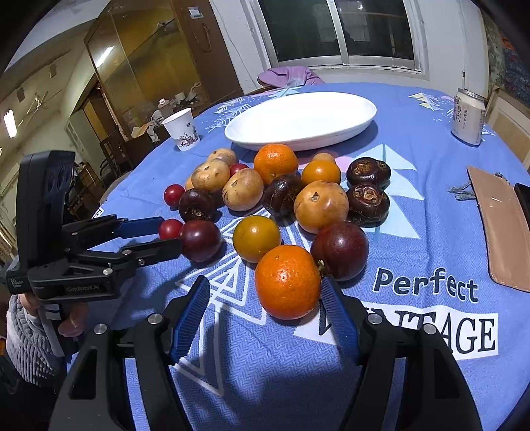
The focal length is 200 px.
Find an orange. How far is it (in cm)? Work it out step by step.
Location: (288, 277)
Opposite edges: (254, 282), (320, 282)
Size in pixels = 320 − 254 = 66 px
Real size ≈ 3.8 cm
Distance from the camera = focal length × real size ÷ size in pixels = 200 × 3.8 ÷ 66 = 11.5 cm
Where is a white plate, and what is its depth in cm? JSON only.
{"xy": [304, 120], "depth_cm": 33.1}
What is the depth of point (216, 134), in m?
0.422
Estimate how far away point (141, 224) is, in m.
0.190
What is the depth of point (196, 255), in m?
0.166
